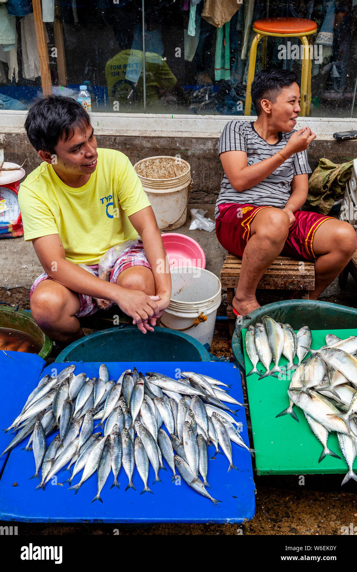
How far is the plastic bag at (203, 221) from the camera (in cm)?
485.9
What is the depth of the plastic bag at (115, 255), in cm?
309.2
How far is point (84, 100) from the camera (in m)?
5.223
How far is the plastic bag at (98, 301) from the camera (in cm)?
302.1
